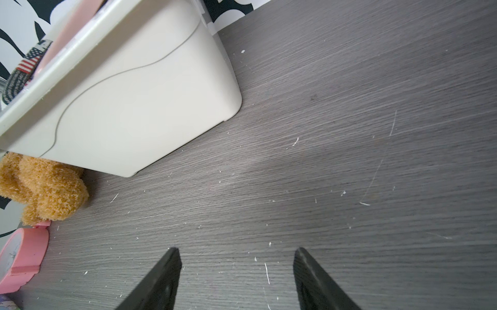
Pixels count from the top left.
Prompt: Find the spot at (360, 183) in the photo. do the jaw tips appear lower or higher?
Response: lower

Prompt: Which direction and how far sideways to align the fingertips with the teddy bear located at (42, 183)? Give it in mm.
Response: left: 381 millimetres

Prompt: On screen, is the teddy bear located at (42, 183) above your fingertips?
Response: yes

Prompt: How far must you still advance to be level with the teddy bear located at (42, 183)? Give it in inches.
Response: 8.2 inches

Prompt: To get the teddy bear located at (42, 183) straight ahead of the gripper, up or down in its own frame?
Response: down

